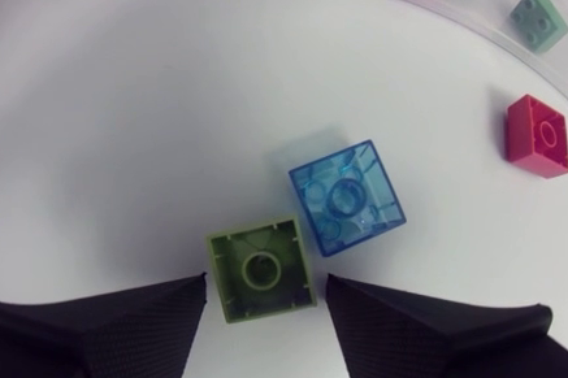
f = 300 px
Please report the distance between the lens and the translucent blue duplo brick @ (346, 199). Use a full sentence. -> The depth at the translucent blue duplo brick @ (346, 199) is 0.098 m.
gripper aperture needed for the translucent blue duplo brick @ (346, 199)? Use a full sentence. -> Measured across, the translucent blue duplo brick @ (346, 199) comes to 0.032 m.
